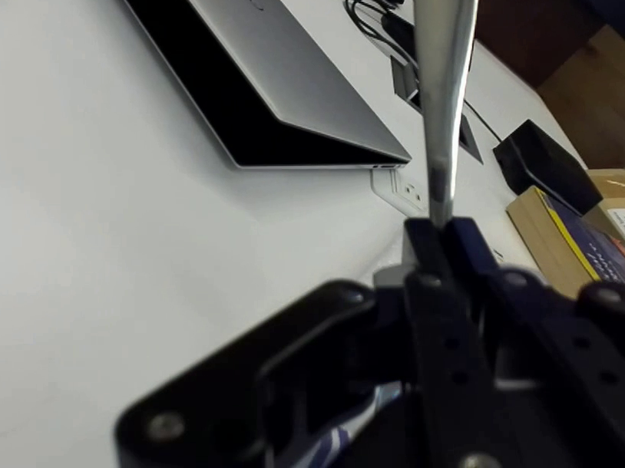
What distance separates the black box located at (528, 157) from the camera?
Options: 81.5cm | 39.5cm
81.5cm
